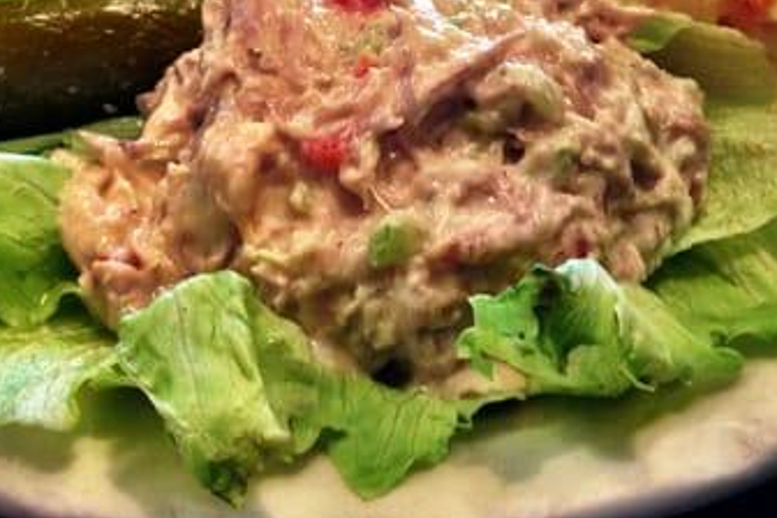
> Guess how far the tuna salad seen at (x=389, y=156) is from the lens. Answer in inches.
about 13.4 in
